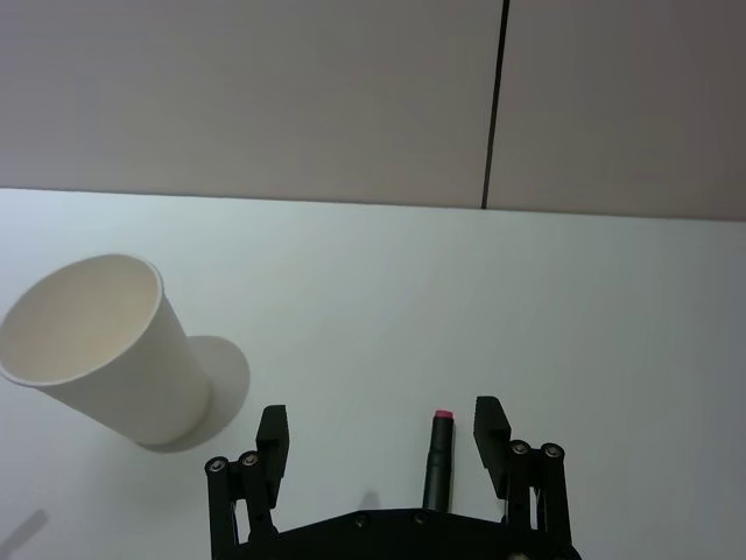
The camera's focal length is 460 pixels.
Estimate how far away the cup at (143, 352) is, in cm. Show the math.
Physical size ≈ 13.1 cm
Edge pixels: (24, 294), (210, 385)
Apparent size = sqrt((210 - 24)^2 + (385 - 294)^2) = 207 px
Depth = focal length * physical size / apparent size = 460 * 13.1 / 207 = 29.1 cm
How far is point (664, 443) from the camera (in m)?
0.314
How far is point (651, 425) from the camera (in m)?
0.322
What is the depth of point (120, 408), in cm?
27.0
